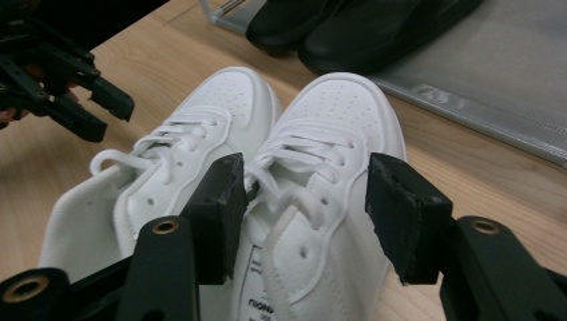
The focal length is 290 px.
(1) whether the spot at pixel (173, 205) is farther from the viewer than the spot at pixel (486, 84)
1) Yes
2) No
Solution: 2) No
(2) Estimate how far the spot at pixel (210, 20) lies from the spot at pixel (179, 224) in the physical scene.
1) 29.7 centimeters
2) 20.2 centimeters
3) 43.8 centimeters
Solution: 3) 43.8 centimeters
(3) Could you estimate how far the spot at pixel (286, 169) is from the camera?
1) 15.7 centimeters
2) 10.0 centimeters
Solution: 1) 15.7 centimeters
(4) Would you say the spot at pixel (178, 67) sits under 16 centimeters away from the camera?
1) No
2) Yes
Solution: 1) No
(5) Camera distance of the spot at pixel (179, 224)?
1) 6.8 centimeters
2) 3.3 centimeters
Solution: 1) 6.8 centimeters
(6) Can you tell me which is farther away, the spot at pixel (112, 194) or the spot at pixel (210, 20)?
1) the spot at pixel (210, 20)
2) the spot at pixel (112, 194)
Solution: 1) the spot at pixel (210, 20)
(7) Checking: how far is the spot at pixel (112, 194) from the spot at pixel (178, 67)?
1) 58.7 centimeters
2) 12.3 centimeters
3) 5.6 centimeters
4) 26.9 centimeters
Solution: 4) 26.9 centimeters
